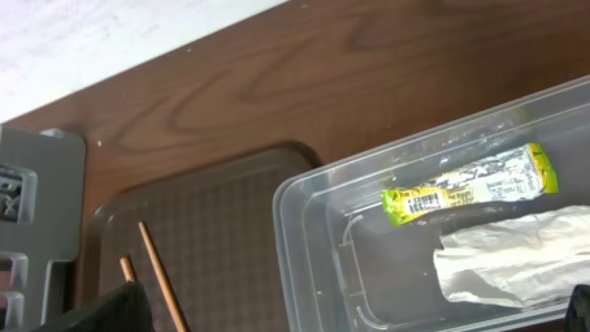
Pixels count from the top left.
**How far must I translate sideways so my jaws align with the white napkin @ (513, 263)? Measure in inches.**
Right by 4.8 inches.

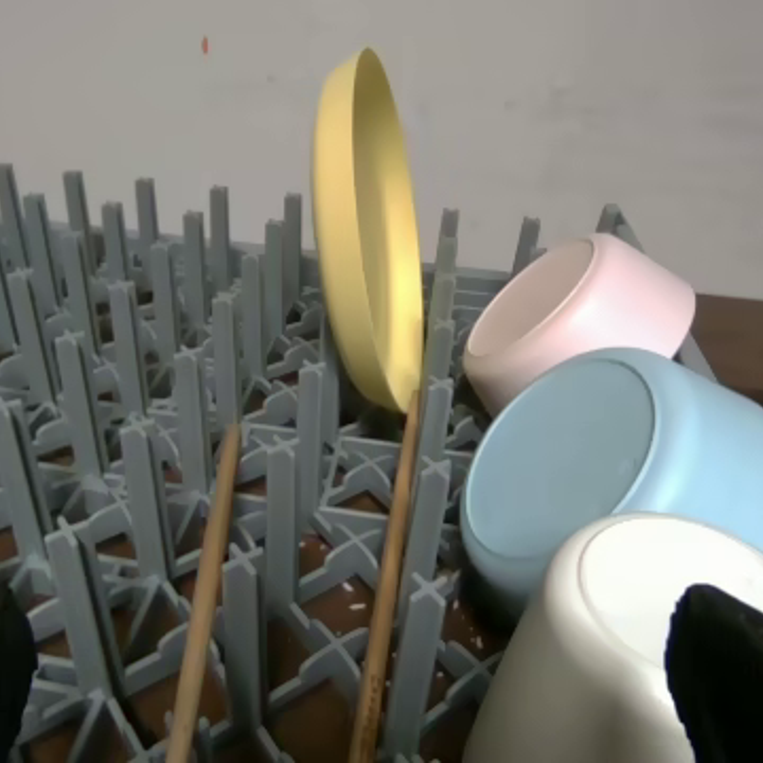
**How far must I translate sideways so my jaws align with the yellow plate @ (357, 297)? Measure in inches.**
Right by 0.3 inches.

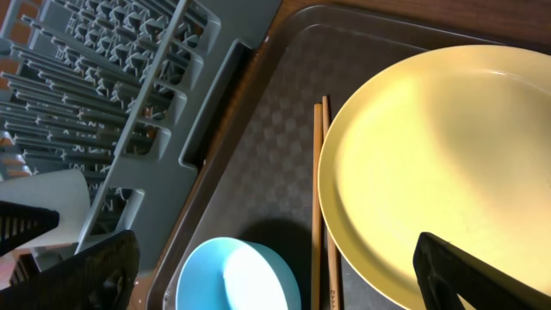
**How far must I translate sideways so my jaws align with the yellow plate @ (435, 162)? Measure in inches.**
Right by 4.8 inches.

